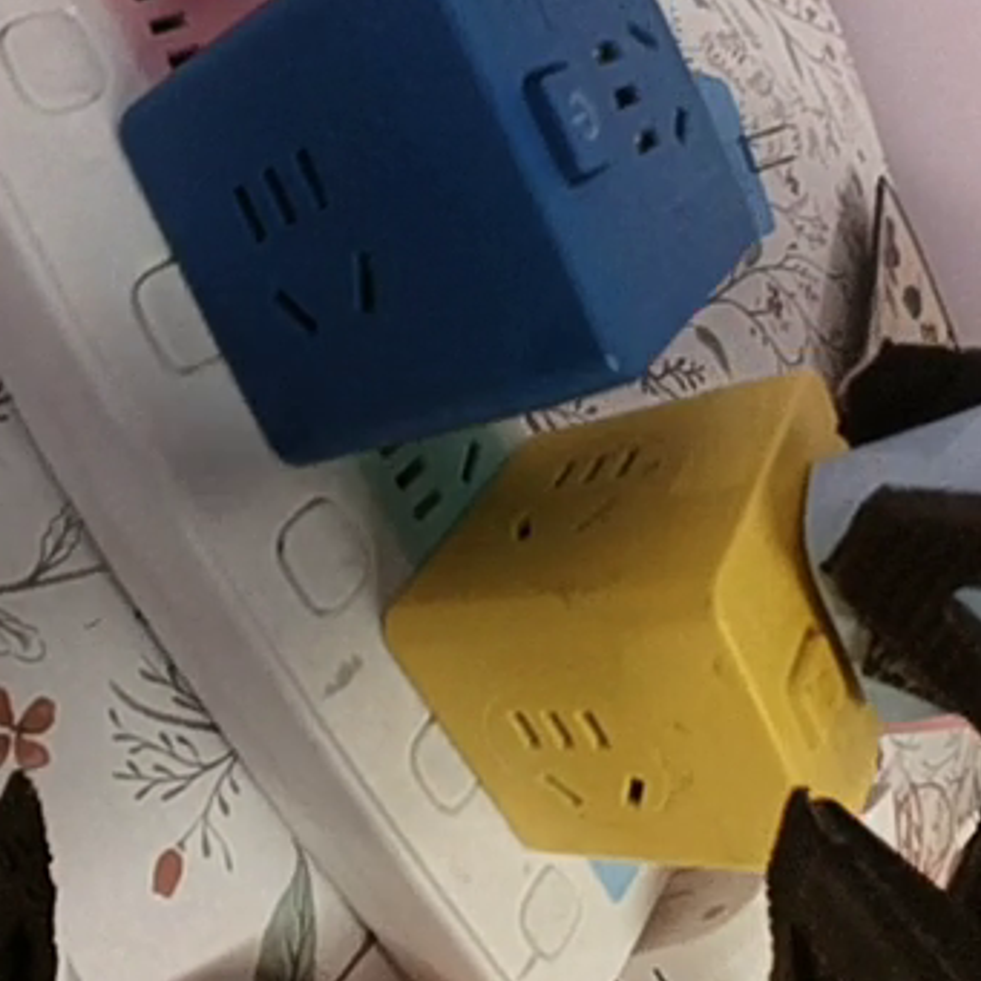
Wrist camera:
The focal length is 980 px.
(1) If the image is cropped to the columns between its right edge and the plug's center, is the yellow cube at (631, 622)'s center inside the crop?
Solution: no
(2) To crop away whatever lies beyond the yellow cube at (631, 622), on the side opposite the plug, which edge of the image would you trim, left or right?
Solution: left
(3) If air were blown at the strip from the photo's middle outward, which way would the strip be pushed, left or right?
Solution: left
